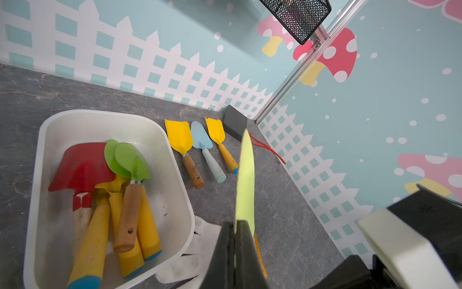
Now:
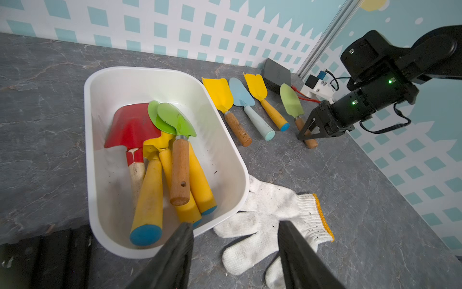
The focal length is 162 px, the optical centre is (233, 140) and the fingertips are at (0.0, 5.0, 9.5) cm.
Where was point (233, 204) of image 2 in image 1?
[177, 249]
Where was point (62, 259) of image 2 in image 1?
out of view
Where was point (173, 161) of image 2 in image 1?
[123, 206]
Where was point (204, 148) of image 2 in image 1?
[157, 190]
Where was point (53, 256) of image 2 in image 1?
out of view
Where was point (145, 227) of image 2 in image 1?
[84, 279]
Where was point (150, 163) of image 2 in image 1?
[98, 207]
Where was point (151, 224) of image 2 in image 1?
[91, 275]
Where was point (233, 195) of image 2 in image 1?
[178, 239]
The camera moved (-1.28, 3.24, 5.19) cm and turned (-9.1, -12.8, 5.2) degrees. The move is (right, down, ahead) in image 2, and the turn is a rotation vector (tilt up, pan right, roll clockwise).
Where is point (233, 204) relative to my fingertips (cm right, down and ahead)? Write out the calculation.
Match in image 1: (177, 249)
Lens distortion: small, but non-square pixels can throw off triangulation
Depth by eye ≈ 19.4 cm
Right of the camera ≈ 0.0 cm
Down from the camera ≈ 7.3 cm
Offset = (right, down, depth) - fingertips = (0.0, 7.3, 19.4) - (0.0, 5.0, 9.5) = (0.0, 2.3, 9.9) cm
Between the fingers? no
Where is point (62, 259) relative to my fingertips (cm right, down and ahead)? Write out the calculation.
Match in image 1: out of view, so can't triangulate
Depth by eye ≈ 14.1 cm
Right of the camera ≈ -15.0 cm
Down from the camera ≈ 9.8 cm
Offset = (right, down, depth) - fingertips = (-15.0, 9.8, 14.1) - (0.0, 5.0, 9.5) = (-15.0, 4.8, 4.6) cm
Between the fingers? no
